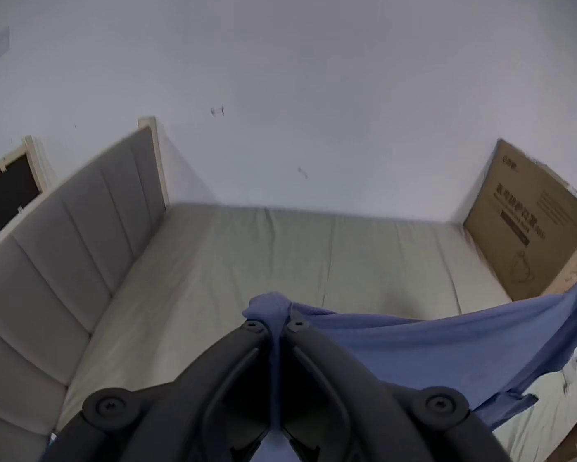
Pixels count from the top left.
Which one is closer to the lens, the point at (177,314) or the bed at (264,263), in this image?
The point at (177,314) is nearer the lens.

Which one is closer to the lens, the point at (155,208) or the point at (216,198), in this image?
The point at (155,208) is nearer the lens.

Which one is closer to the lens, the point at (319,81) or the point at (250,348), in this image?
The point at (250,348) is nearer the lens.

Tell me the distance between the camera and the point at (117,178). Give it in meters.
The point at (117,178) sits about 0.553 metres away.

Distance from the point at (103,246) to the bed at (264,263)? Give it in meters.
approx 0.486 metres

